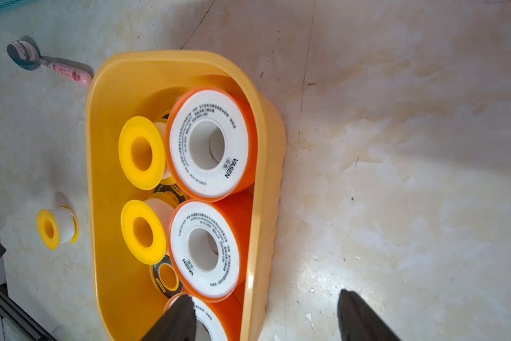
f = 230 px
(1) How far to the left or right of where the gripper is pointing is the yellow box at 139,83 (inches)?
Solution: 4.3 inches left.
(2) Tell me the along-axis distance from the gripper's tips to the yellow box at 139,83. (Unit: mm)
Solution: 138 millimetres.
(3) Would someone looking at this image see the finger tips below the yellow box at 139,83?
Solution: Yes.
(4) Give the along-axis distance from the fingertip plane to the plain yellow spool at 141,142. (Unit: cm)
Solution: 13.0 centimetres.
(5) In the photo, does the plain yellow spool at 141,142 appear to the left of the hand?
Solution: Yes.
